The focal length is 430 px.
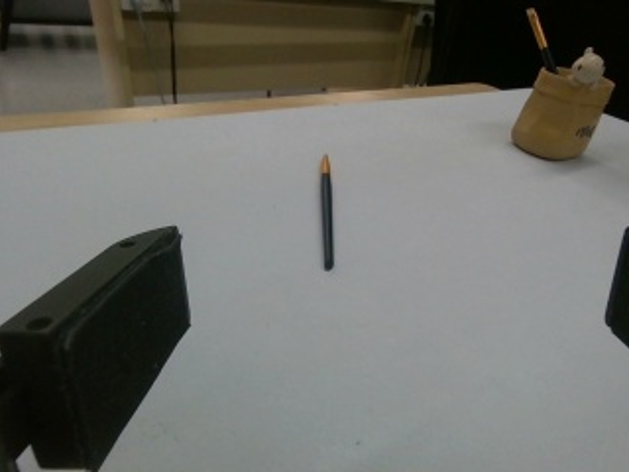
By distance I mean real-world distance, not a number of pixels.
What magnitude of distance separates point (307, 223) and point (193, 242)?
0.072 m

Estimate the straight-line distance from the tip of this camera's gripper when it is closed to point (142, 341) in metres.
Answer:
0.062

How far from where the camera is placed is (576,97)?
38.2 cm

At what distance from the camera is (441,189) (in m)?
0.340

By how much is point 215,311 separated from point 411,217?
15.5 centimetres

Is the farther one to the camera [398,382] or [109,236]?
[109,236]

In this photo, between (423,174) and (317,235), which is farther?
(423,174)

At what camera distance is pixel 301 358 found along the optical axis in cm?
19.1

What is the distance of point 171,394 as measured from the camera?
0.570 ft

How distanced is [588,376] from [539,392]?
31 millimetres

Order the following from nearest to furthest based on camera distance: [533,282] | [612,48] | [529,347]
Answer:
[529,347]
[533,282]
[612,48]

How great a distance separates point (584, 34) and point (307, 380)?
4.218 ft

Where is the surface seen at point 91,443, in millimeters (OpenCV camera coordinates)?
(-32, 30, 64)

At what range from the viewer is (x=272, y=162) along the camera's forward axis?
0.355 m

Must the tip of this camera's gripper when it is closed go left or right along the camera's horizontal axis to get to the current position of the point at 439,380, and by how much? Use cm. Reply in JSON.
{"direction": "right", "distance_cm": 3.6}

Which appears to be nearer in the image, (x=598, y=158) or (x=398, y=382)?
(x=398, y=382)

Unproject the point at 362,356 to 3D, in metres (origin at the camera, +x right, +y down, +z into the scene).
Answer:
(0.022, 0.055, 0.195)

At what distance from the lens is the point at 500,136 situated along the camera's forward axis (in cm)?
46.1

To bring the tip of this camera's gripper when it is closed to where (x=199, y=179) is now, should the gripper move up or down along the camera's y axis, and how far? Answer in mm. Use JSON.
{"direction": "up", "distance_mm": 43}

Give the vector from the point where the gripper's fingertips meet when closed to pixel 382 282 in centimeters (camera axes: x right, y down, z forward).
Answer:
(1.9, 2.4, 12.9)

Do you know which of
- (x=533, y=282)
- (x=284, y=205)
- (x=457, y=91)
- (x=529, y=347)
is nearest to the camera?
(x=529, y=347)

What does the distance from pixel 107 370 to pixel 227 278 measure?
16.5 centimetres

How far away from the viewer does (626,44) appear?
3.181ft

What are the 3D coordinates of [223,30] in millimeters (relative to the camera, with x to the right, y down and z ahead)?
(-316, -719, 1519)

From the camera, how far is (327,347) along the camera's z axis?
0.198 meters

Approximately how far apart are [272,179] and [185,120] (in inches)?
5.41

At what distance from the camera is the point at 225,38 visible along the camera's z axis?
1540 mm
